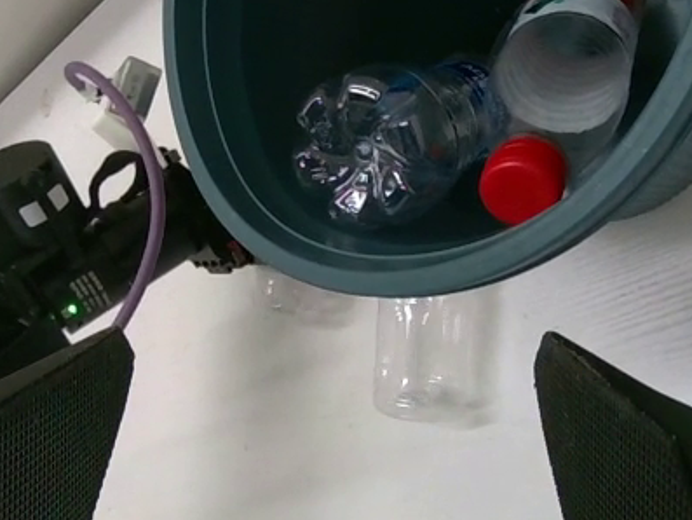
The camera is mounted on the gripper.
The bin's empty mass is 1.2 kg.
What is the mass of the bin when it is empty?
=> The bin has a mass of 1.2 kg when empty.
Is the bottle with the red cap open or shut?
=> The bottle is shut, with its cap on.
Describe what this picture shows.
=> A dark teal bin holding clear plastic bottles sits over a white surface, with another clear container below it, a black robotic device with a purple cable on the left, and dark gripper fingers at the bottom corners.
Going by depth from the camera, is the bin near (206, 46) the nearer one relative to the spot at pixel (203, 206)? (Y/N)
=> Y
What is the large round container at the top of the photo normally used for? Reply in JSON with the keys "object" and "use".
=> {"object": "bin", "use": "holding rubbish or other discarded items"}
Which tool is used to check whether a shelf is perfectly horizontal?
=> A spirit level is used to check whether a shelf is horizontal.
